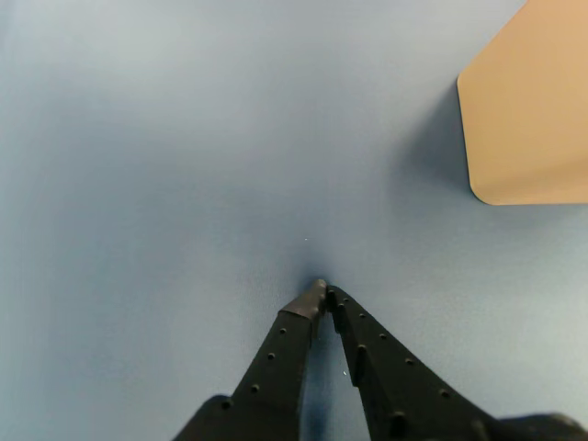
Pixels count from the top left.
the point at <509, 275> depth from viewpoint: 11.6 centimeters
the point at <427, 216> depth from viewpoint: 12.2 centimeters
the point at <438, 157> depth from viewpoint: 12.5 centimeters
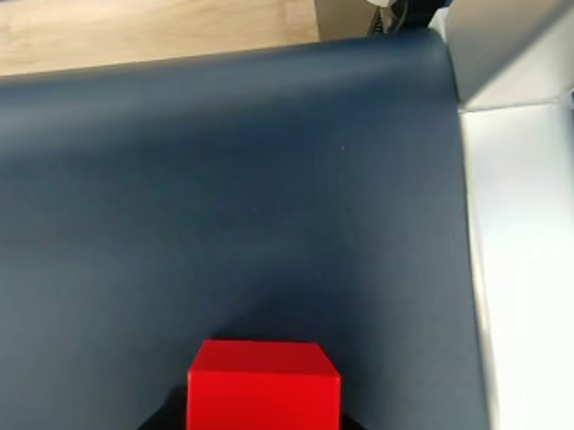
the dark blue counter at <0, 302> depth from viewpoint: 13.4 centimeters
the point at <107, 258> depth from viewpoint: 13.9 centimeters
the point at <167, 325> depth from viewpoint: 14.0 centimeters
